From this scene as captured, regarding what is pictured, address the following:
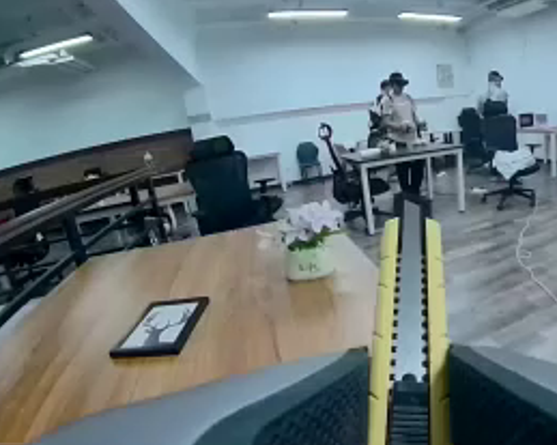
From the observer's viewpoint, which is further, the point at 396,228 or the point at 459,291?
the point at 459,291

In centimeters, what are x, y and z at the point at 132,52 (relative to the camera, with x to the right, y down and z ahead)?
(-261.7, -274.1, 530.4)

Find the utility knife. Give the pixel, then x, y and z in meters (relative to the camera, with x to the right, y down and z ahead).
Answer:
(407, 385), at (0.038, 0.054, 0.094)

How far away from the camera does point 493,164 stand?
3.036m

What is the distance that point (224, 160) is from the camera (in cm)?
277.7

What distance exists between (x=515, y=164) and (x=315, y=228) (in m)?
3.346

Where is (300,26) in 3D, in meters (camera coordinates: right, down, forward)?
(0.200, -3.604, 5.571)

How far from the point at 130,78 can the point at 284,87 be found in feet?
8.755

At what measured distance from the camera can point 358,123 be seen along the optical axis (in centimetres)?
600.9

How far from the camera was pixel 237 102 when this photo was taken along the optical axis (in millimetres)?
5840

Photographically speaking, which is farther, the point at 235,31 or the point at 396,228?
the point at 235,31

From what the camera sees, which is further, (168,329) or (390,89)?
(390,89)

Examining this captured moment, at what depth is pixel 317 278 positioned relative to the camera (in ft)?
2.646

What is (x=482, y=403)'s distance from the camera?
6.9 cm

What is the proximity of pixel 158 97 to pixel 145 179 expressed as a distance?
357.2 centimetres

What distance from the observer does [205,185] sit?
2.761 meters

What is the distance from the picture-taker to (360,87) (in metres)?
5.838

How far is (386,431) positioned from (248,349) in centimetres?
53.3
